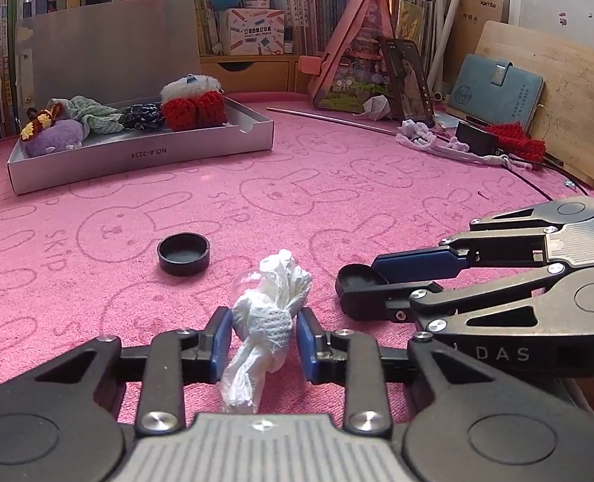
### Am I right that the tissue wad at (x=265, y=314) is closer to the camera than the box at (x=141, y=157), or not?
Yes

### The pink mat at (x=312, y=200) — depth? Round it.
~31 centimetres

### i need the depth for the spot at (x=377, y=277)
Round it.
~21 centimetres

### Estimate how far from the lens the spot at (x=288, y=37) is. Round it.
~65 centimetres

### Based on this photo, what's the distance between the spot at (x=366, y=400) and the tissue wad at (x=265, y=314)? Round it.
~8 centimetres

### Quick one: depth of the spot at (x=366, y=400)? Round it.
~7 centimetres

### Looking at this photo, is the spot at (x=312, y=23) or the spot at (x=8, y=70) farther from where the picture was taken?
The spot at (x=312, y=23)

### How far off is the spot at (x=541, y=361) from whoever took this picture? Round it.
~9 centimetres

